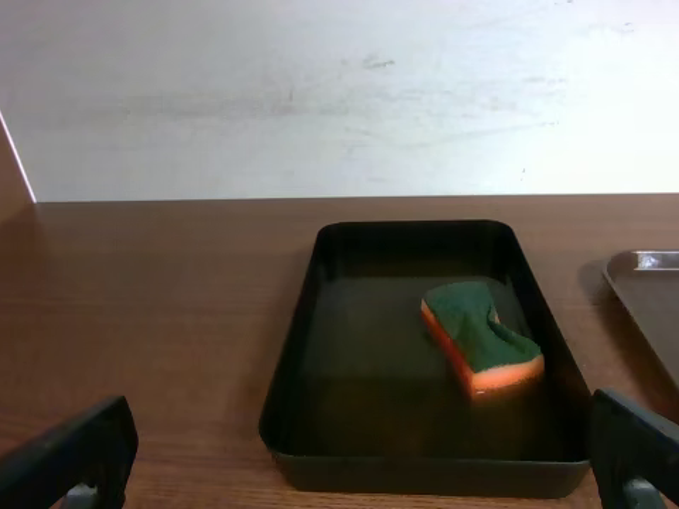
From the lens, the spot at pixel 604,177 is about 59 centimetres away.
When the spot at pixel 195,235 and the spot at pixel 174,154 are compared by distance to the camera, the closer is the spot at pixel 195,235.
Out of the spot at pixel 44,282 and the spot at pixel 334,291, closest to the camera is the spot at pixel 334,291.
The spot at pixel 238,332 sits 40 centimetres from the camera.
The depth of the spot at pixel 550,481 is 23 centimetres.
